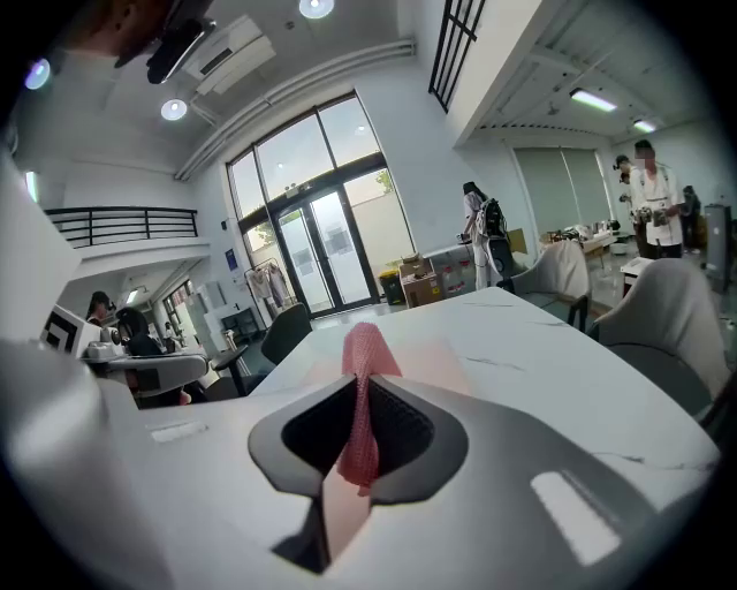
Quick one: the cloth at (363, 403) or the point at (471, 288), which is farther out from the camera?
The point at (471, 288)
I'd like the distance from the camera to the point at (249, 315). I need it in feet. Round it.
11 feet
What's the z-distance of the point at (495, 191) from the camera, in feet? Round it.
7 feet
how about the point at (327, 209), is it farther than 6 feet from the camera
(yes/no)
Yes
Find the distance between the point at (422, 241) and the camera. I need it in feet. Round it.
8 feet
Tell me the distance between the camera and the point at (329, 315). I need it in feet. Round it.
11 feet
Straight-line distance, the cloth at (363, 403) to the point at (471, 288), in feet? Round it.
8 feet
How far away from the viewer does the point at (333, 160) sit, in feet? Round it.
9 feet
